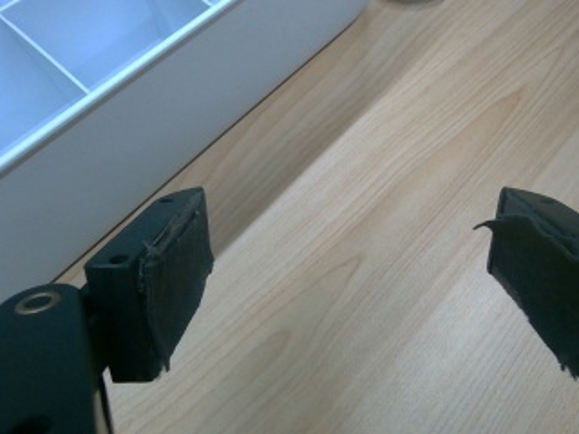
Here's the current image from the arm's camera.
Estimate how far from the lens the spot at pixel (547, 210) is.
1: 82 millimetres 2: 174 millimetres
1
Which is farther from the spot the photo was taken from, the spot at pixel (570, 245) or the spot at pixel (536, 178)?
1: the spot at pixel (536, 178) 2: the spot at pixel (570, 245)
1
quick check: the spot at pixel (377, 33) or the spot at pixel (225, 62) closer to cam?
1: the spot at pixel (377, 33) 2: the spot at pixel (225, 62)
2
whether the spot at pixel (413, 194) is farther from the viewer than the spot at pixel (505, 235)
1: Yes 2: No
1
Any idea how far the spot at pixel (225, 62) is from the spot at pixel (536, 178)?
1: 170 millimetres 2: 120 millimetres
1
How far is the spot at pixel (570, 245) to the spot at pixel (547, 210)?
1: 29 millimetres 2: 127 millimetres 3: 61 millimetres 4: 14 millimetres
4
